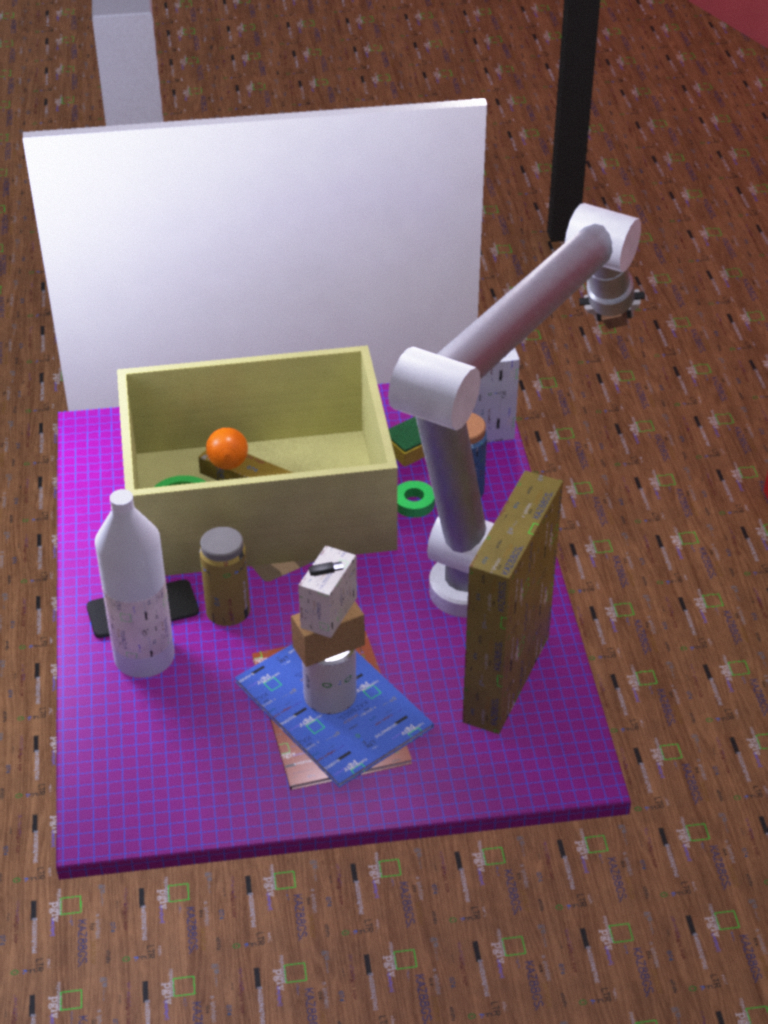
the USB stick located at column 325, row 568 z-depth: 2.21m.
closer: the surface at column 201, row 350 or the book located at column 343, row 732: The book located at column 343, row 732.
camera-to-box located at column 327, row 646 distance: 2.28m.
